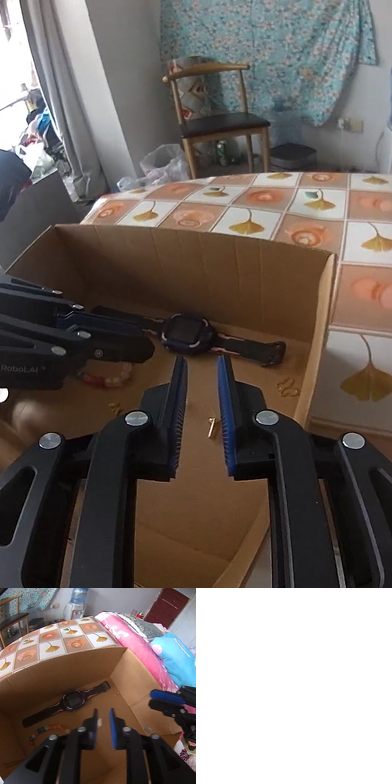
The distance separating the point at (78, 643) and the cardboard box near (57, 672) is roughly 21.5 cm.
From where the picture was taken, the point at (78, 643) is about 30.8 cm away.
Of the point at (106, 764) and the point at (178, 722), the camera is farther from the point at (106, 764).
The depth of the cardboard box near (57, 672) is 13.8 cm.
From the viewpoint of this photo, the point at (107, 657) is 17.5 cm away.
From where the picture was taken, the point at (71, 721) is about 17.8 cm away.
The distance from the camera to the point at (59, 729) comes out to 16.1 cm.
